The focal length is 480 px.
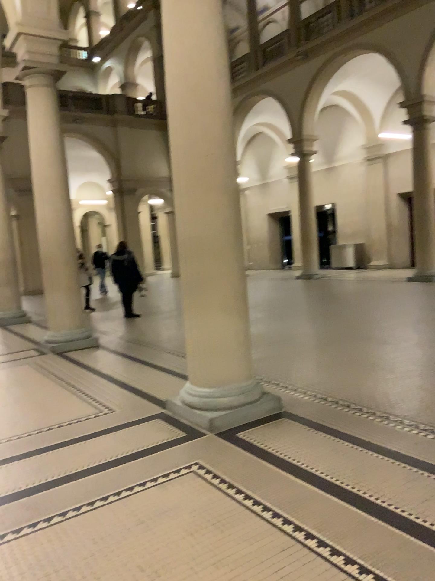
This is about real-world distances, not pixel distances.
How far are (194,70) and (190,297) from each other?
1.74m

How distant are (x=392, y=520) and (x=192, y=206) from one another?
246 cm

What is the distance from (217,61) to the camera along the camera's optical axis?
3.81 meters

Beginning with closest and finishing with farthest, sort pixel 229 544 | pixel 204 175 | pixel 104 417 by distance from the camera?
pixel 229 544, pixel 204 175, pixel 104 417

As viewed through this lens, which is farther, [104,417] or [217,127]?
[104,417]

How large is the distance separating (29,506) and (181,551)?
40.5 inches

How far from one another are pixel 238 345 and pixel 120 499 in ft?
5.07

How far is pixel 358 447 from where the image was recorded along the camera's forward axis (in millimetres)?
3227

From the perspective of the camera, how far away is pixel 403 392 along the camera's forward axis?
163 inches

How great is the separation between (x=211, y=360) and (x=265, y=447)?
0.82 metres

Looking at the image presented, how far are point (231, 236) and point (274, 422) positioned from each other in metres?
1.50

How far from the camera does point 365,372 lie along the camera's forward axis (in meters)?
4.73

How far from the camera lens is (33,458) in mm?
3387

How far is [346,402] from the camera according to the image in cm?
411

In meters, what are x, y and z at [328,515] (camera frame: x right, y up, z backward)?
(0.57, -1.18, -2.46)

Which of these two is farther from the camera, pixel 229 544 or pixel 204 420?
pixel 204 420

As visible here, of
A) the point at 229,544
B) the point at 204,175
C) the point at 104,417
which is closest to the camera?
the point at 229,544

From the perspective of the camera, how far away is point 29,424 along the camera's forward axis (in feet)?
13.4

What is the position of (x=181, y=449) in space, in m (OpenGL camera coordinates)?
(-0.25, -1.16, -3.40)

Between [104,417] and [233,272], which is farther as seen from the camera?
[104,417]

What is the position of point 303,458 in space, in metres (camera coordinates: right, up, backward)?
(0.56, -1.12, -3.11)

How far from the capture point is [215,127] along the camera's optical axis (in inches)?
148

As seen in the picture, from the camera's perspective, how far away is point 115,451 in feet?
11.3
